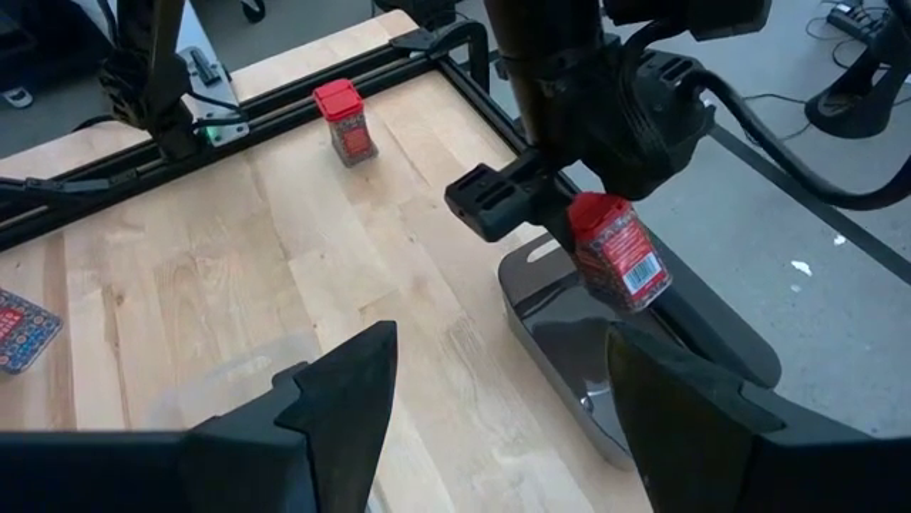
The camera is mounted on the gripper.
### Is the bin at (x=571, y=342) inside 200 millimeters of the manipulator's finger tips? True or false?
False.

